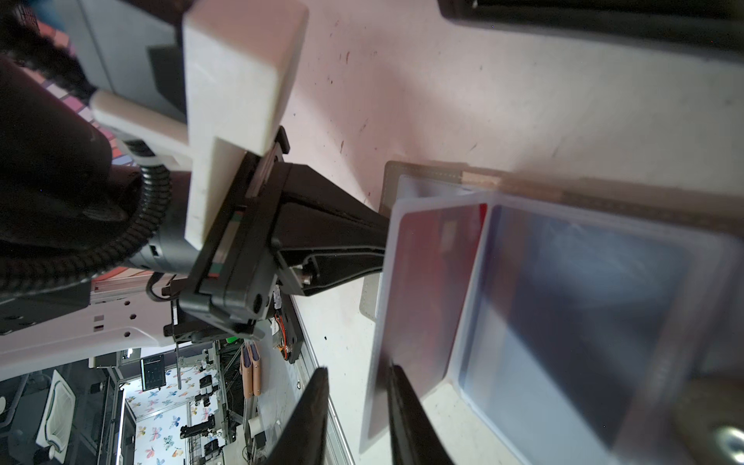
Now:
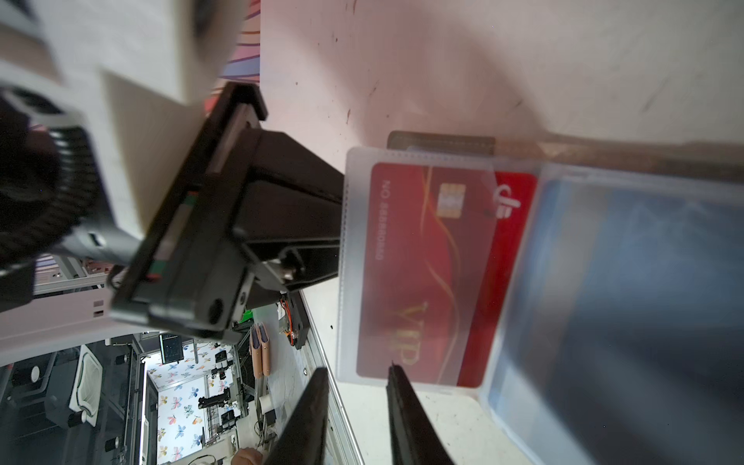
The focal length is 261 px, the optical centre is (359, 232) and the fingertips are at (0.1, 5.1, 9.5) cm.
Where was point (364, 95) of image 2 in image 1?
[355, 130]
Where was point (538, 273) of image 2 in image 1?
[488, 278]
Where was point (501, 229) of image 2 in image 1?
[462, 243]
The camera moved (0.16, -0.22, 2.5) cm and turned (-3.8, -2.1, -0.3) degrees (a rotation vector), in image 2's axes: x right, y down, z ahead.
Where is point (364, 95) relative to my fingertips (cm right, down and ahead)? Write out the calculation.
Match in image 1: (355, 130)
Lens distortion: small
Corrected for the turn = (355, 130) rotated by (3.8, 2.1, 0.3) degrees = (365, 109)
Parallax in y = 109 − 95 = 14 px
Pixels from centre = 109 − 232 = -123 px
Depth = (focal length × move down − pixels from centre × move ahead) ÷ parallax = (261 × (-0.22) − (-123) × 2.5) ÷ 14 = (-57.42 − (-307.5)) ÷ 14 = 250.08 ÷ 14 = 17.9 cm
Right of the camera ≈ 0.3 cm
Down from the camera ≈ -8.8 cm
From the fingertips = (right, down, depth) − fingertips = (0.3, -8.8, 17.9) − (0.1, 5.1, 9.5) = (0.2, -13.9, 8.4) cm
If I closed now, would that point be between the fingertips? no
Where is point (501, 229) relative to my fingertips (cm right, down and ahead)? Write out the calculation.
Match in image 1: (462, 243)
Lens distortion: small
Corrected for the turn = (462, 243) rotated by (3.8, 2.1, 0.3) degrees = (473, 226)
Parallax in x = 473 − 501 = -28 px
Pixels from centre = 473 − 359 = 114 px
Depth = (focal length × move right − pixels from centre × move ahead) ÷ parallax = (261 × 0.16 − 114 × 2.5) ÷ (-28) = (41.76 − 285) ÷ (-28) = -243.24 ÷ (-28) = 8.7 cm
Right of the camera = (x − centre x) × depth ÷ focal length = (501 − 359) × 8.7 ÷ 261 = 4.7 cm
Down from the camera = (y − centre y) × depth ÷ focal length = (229 − 232) × 8.7 ÷ 261 = -0.1 cm
From the fingertips = (right, down, depth) − fingertips = (4.7, -0.1, 8.7) − (0.1, 5.1, 9.5) = (4.6, -5.2, -0.8) cm
If I closed now, would that point be between the fingertips? no
